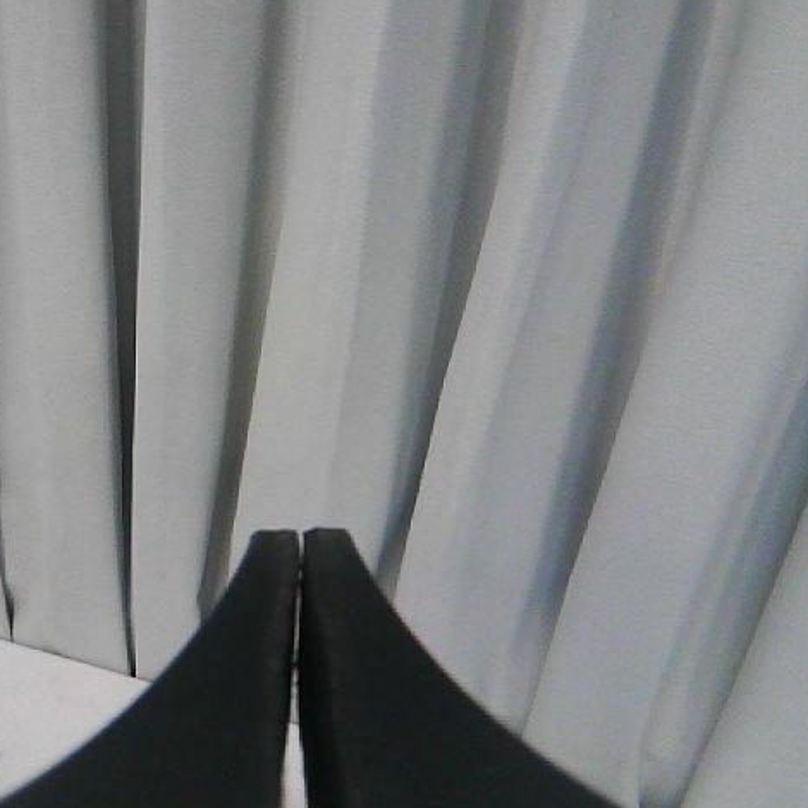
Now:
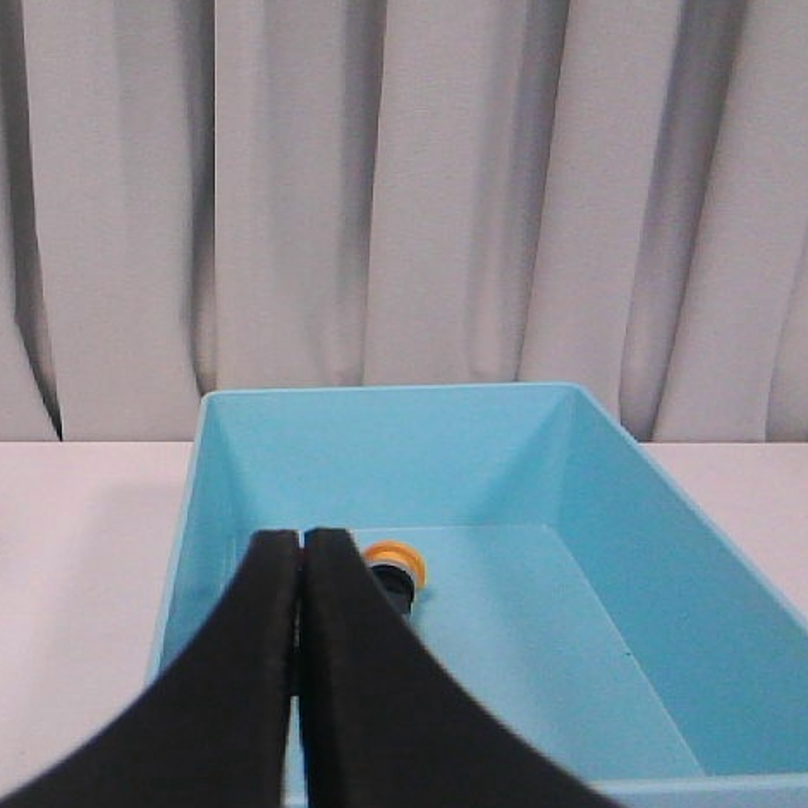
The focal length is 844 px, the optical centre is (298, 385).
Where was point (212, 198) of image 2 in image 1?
[404, 537]
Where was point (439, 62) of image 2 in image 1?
[666, 498]
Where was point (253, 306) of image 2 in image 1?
hidden
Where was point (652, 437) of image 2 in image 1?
out of view
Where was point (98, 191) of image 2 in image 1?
[296, 522]
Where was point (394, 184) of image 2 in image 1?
[594, 586]
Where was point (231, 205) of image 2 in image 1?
[421, 562]
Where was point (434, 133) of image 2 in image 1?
[647, 556]
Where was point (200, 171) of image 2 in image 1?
[397, 513]
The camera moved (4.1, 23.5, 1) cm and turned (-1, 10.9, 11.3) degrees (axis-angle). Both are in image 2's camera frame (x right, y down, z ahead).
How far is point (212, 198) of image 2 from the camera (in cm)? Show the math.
Match in image 1: (404, 537)
Lens distortion: small
Without the rotation = (404, 537) rotated by (1, -10.9, -11.3) degrees = (270, 513)
Disparity in y = 513 - 198 = 315 px
Pixels from centre = 513 - 385 = 128 px
Depth = (focal length · move down - pixels from centre · move ahead) / disparity = (844 · 23.5 - 128 · 1) / 315 = (19834 - 128) / 315 = 19706 / 315 = 62.6 cm
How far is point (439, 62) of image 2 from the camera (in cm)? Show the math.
Match in image 1: (666, 498)
Lens distortion: small
Without the rotation = (666, 498) rotated by (1, -10.9, -11.3) degrees = (500, 422)
Disparity in y = 422 - 62 = 360 px
Pixels from centre = 422 - 385 = 37 px
Depth = (focal length · move down - pixels from centre · move ahead) / disparity = (844 · 23.5 - 37 · 1) / 360 = (19834 - 37) / 360 = 19797 / 360 = 55.0 cm
